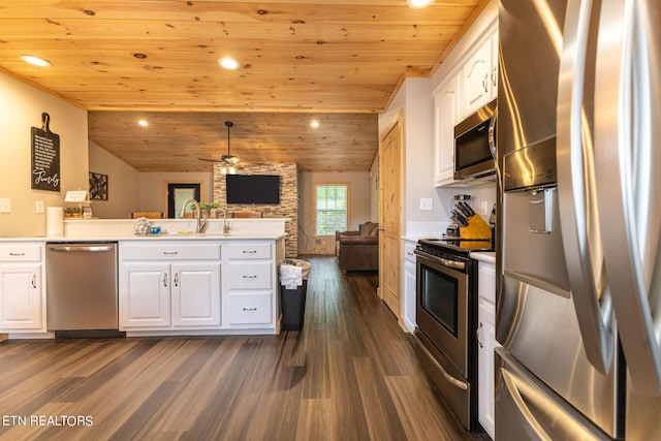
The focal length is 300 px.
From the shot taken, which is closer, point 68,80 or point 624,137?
point 624,137

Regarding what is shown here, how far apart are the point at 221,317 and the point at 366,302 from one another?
1733 millimetres

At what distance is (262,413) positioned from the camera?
162cm

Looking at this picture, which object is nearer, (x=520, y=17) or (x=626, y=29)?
(x=626, y=29)

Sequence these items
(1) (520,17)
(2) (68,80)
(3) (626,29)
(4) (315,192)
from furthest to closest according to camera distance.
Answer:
(4) (315,192) > (2) (68,80) > (1) (520,17) > (3) (626,29)

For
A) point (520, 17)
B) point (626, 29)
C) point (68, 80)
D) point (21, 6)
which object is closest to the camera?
point (626, 29)

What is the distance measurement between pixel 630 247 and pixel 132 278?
3042 millimetres

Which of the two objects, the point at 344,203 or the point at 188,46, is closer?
the point at 188,46

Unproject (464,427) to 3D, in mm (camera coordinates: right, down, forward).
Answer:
(679, 1048, 1501)

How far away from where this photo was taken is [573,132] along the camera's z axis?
0.52 m

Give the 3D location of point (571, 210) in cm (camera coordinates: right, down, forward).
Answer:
(43, -2, 52)

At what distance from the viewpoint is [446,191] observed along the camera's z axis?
2.76 m

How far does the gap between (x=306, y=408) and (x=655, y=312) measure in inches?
64.7

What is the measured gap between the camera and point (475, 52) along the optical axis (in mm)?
1970

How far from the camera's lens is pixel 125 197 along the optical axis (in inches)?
295

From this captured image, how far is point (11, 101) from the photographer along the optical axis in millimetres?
2721

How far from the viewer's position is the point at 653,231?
0.46 m

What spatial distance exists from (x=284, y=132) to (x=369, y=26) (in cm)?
414

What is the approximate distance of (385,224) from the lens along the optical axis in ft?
11.6

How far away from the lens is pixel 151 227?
3.04 meters

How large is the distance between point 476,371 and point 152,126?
6.58 metres

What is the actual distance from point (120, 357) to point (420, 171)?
291cm

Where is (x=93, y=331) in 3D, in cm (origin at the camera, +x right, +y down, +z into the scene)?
(-208, 97, 260)
